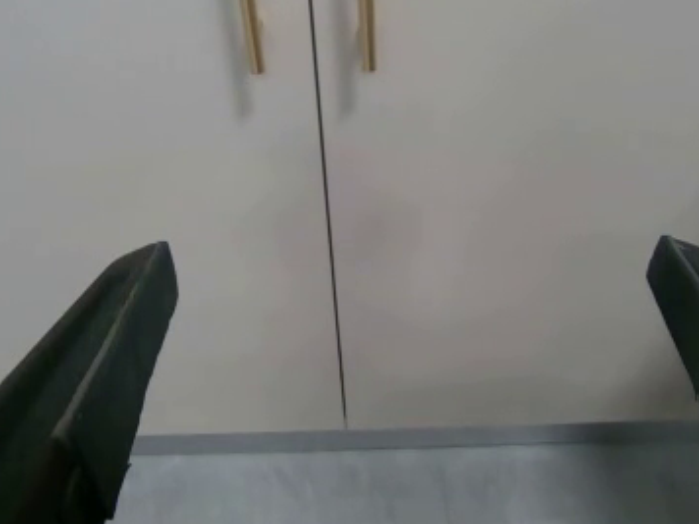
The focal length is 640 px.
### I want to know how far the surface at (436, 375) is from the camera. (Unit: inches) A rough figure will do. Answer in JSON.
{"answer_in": 28}

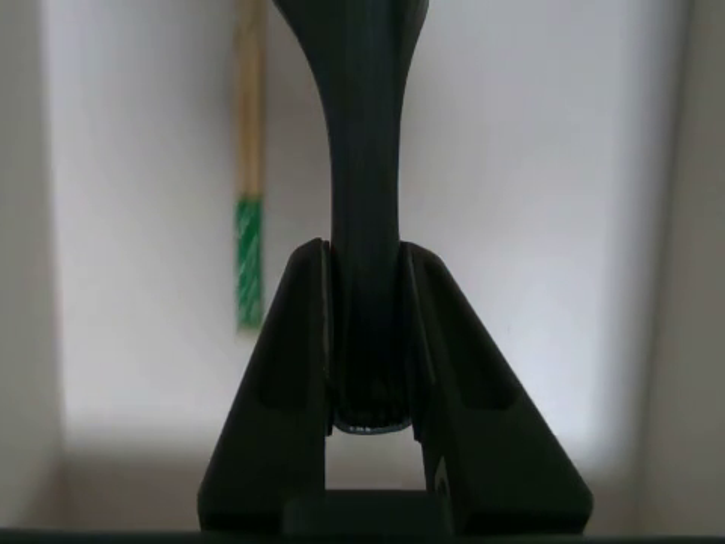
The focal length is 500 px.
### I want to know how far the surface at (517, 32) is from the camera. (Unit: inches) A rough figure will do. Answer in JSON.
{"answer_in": 10}

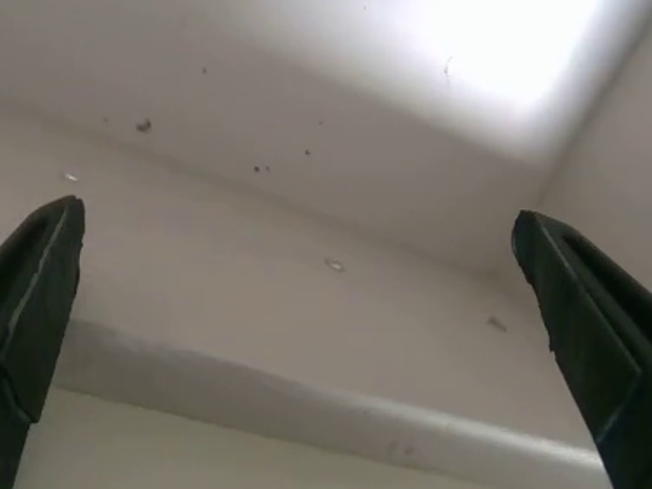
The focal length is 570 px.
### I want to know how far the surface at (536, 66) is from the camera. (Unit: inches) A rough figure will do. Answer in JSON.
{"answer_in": 10}

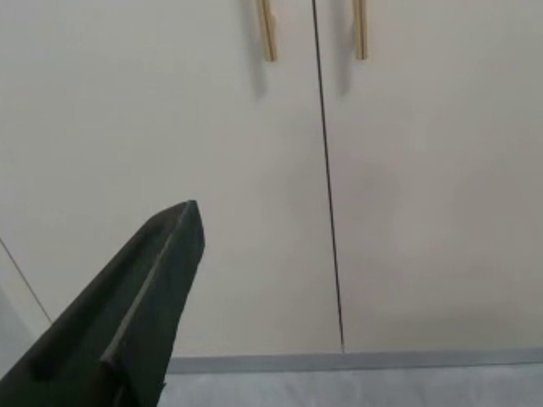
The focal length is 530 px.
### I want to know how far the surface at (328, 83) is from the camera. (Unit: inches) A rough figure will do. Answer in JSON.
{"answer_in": 20}

